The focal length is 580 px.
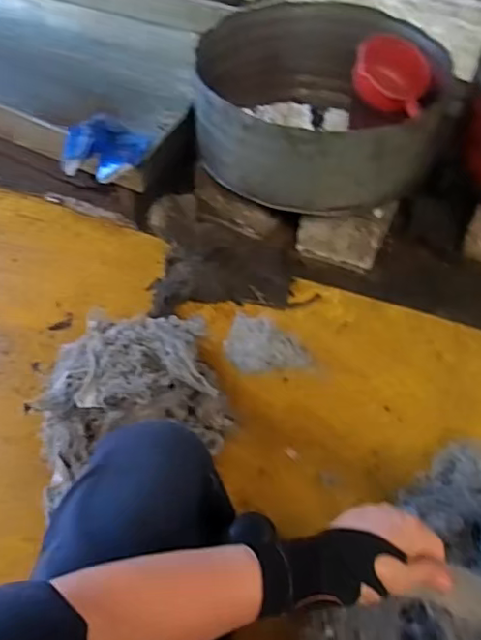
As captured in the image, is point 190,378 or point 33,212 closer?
point 190,378

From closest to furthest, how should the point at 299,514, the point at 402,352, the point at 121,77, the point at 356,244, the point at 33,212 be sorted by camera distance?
the point at 299,514
the point at 402,352
the point at 356,244
the point at 33,212
the point at 121,77

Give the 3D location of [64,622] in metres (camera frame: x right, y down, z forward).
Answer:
(-0.093, 0.160, 0.307)

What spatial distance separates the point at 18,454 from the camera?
40.59 inches

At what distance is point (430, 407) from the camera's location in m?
1.100

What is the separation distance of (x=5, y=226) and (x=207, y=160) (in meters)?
0.512

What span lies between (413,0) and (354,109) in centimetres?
127.9

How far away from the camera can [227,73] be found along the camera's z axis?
144.6 cm

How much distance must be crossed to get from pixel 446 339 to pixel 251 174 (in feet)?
1.703

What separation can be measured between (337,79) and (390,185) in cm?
39.9

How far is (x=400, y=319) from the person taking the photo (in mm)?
1194

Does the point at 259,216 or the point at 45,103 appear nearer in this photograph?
the point at 259,216

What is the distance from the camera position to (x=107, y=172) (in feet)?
3.990

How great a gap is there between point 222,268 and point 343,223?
28.0cm

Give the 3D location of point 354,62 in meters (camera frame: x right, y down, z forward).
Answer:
(0.266, -0.596, 1.372)

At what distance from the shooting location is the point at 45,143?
1.439 meters

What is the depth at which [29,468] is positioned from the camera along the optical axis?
1.011 m

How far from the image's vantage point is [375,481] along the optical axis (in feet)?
3.350

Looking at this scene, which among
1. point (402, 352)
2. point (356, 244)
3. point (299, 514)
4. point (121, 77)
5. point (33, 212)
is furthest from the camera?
point (121, 77)

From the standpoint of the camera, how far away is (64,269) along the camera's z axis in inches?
53.30

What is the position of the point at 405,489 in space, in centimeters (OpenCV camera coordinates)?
(28.3, 29.2, 98.2)

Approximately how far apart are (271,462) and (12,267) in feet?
2.498

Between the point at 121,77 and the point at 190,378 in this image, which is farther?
the point at 121,77
